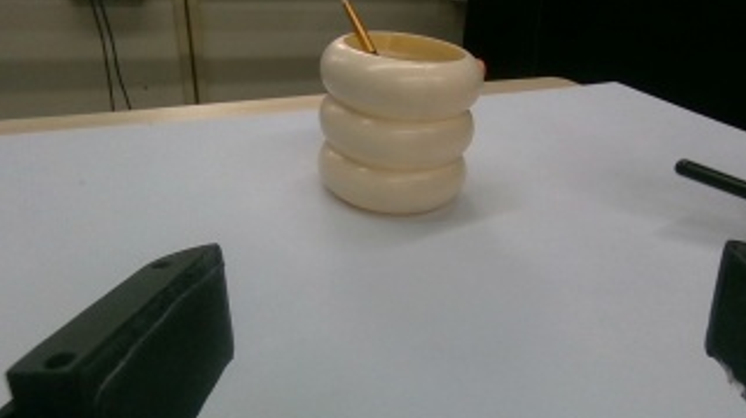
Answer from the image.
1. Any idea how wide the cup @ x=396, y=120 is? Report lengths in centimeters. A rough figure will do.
Something like 10 centimeters.
